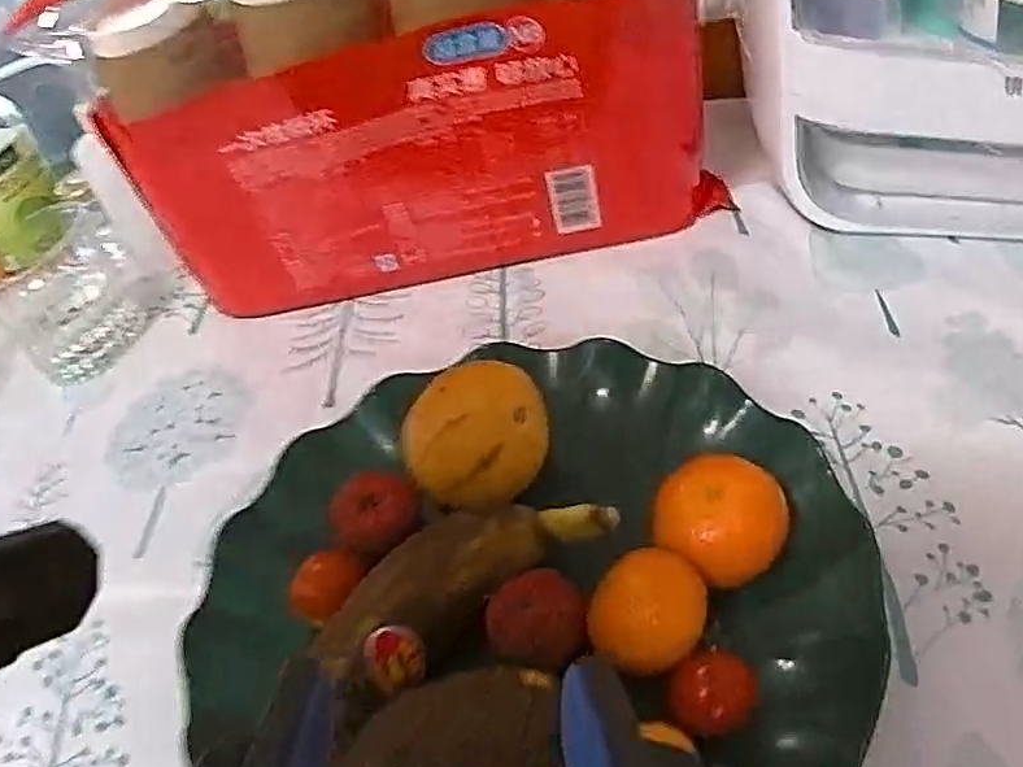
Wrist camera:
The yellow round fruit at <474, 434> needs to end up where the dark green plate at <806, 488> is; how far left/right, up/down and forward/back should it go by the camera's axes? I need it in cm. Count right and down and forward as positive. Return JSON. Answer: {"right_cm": 11.7, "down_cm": 1.9, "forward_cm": -1.7}
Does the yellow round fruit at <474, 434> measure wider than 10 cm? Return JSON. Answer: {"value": false}
